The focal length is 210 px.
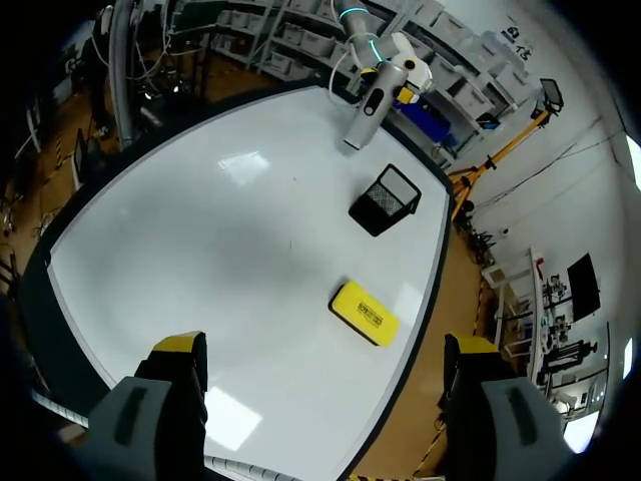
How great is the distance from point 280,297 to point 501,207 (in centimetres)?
273.4

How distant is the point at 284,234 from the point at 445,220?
0.462 meters

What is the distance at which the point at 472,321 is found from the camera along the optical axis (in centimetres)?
162.9

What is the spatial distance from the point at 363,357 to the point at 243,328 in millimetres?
176

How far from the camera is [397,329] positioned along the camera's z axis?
291mm

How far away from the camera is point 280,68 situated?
1.676m

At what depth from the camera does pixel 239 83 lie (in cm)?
160.7

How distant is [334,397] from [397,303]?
7.53 inches

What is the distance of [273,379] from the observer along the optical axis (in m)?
0.221

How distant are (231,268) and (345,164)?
0.319 metres

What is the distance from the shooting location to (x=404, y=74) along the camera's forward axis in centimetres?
24.1

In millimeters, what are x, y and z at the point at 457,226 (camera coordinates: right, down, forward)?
(1542, -212, 2128)

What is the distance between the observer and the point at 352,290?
290 mm

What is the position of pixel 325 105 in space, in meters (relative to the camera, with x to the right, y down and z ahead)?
(-0.002, -0.412, 0.528)

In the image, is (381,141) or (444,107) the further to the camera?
(444,107)

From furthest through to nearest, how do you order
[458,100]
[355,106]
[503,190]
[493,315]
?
[493,315] > [503,190] > [458,100] > [355,106]

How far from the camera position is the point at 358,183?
42.7 centimetres

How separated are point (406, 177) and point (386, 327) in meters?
0.249

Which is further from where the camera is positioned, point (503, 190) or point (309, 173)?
point (503, 190)

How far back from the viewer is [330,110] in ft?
1.717

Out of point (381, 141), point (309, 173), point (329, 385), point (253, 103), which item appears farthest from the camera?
point (381, 141)

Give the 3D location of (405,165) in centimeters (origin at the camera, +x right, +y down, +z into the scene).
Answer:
(23.3, -23.2, 55.8)

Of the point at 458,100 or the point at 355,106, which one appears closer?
the point at 355,106
